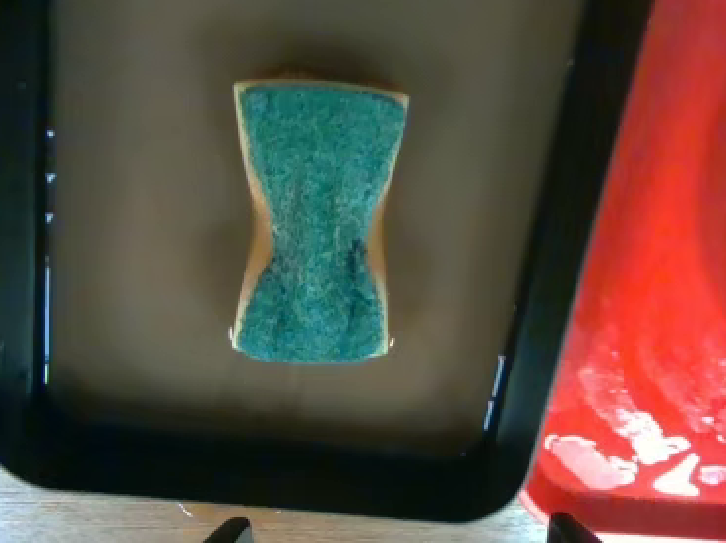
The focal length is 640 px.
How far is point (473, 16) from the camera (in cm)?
21.6
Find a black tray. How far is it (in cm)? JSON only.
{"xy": [63, 451], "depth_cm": 23.2}
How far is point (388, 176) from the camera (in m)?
0.21
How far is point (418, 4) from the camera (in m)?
0.21
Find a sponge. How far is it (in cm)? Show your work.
Location: (317, 126)
Opposite edges: (319, 363), (321, 81)
Size in pixels = √((321 − 319)² + (363 − 81)²) = 282 px
Actual size ≈ 9.1 cm
Depth = focal length × actual size ÷ size in pixels = 640 × 9.1 ÷ 282 = 20.7 cm
